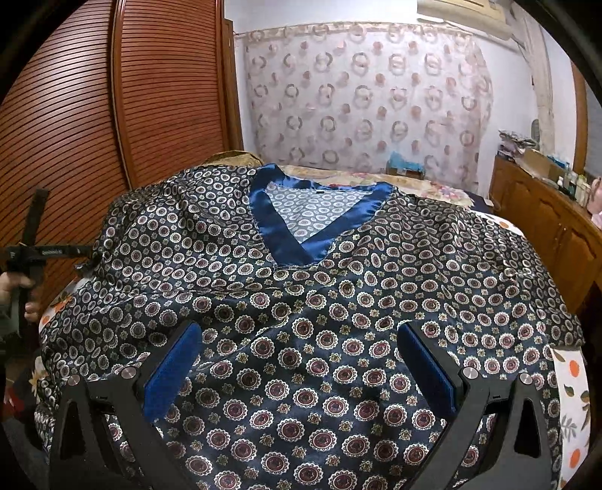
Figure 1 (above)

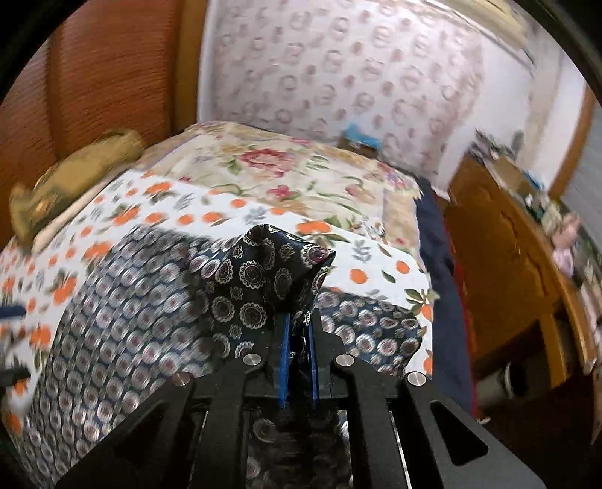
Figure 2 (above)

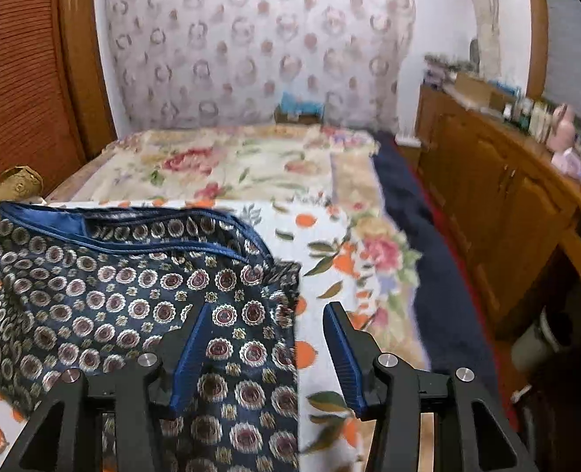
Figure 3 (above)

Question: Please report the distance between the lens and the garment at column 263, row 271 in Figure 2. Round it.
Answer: I'd say 13 cm.

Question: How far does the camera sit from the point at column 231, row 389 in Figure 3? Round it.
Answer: I'd estimate 12 cm.

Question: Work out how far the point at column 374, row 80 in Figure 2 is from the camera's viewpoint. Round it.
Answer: Depth: 129 cm.

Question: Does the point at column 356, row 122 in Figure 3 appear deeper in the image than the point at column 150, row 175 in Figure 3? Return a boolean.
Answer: true

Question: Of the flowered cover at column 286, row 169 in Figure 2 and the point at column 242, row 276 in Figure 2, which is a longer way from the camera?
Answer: The flowered cover at column 286, row 169 in Figure 2, by depth.

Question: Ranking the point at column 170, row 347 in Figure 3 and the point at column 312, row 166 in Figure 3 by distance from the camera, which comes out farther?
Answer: That would be the point at column 312, row 166 in Figure 3.

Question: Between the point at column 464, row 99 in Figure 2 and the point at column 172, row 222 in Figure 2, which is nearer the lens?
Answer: The point at column 172, row 222 in Figure 2, by the look of it.

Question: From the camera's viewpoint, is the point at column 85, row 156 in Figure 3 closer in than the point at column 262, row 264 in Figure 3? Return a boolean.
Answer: false

